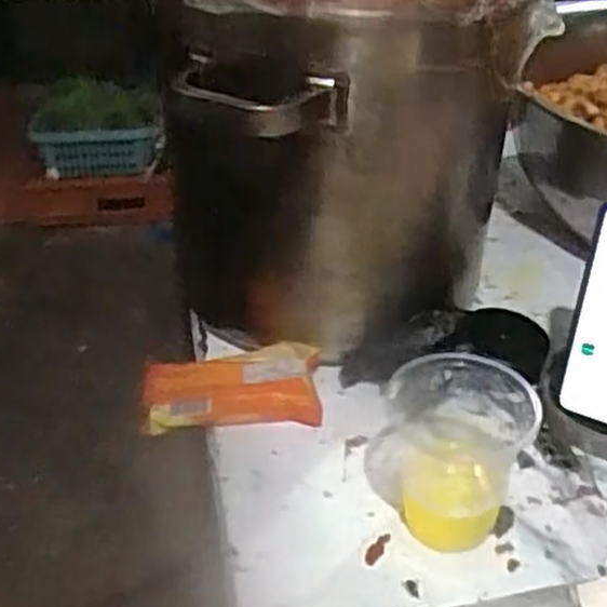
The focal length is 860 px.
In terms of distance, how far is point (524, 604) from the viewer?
508mm

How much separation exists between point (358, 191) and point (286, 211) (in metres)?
0.05

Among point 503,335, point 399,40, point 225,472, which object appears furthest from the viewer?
point 503,335

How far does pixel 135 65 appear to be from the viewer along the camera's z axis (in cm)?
61.9

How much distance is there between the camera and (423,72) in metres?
0.56

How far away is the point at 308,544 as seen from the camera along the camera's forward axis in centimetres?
55.2

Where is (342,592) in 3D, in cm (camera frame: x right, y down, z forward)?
(2.4, 16.8, 52.5)

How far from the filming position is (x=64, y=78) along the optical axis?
67.9cm

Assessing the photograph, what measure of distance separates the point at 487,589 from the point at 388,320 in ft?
0.71

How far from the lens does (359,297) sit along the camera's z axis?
651mm

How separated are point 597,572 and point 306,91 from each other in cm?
34.8

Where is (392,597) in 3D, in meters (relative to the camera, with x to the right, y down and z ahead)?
(0.053, 0.171, 0.520)

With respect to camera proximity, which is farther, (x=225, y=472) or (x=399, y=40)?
(x=225, y=472)

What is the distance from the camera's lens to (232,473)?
600 millimetres

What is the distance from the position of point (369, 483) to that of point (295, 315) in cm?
14.7

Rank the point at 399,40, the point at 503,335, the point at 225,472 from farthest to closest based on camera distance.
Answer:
the point at 503,335 > the point at 225,472 > the point at 399,40

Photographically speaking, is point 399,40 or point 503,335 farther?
point 503,335

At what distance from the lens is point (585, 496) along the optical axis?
586 millimetres

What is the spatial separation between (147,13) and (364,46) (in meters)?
0.15

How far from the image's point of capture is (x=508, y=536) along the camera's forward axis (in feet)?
1.82

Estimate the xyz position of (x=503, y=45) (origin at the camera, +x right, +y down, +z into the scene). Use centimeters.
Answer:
(13.9, -17.9, 57.2)

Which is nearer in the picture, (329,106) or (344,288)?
(329,106)

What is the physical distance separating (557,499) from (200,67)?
38.1cm
